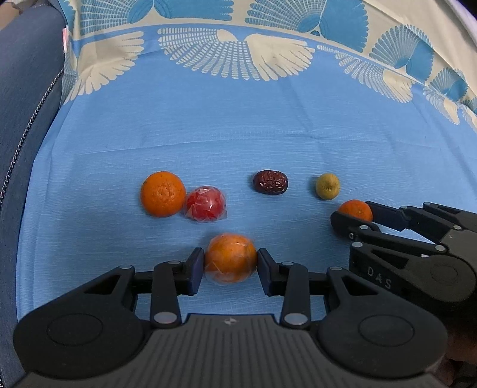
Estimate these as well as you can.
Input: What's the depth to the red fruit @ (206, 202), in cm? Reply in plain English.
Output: The red fruit @ (206, 202) sits 16.9 cm from the camera.
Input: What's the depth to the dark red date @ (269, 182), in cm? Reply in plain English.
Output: The dark red date @ (269, 182) sits 19.8 cm from the camera.
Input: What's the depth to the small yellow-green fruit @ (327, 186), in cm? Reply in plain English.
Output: The small yellow-green fruit @ (327, 186) sits 20.3 cm from the camera.
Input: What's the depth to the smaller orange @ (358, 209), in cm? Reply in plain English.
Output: The smaller orange @ (358, 209) sits 18.3 cm from the camera.
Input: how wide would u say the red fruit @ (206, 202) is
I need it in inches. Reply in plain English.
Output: The physical width of the red fruit @ (206, 202) comes out to 1.3 in.
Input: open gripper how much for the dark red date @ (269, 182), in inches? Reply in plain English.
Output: The breadth of the dark red date @ (269, 182) is about 0.9 in.
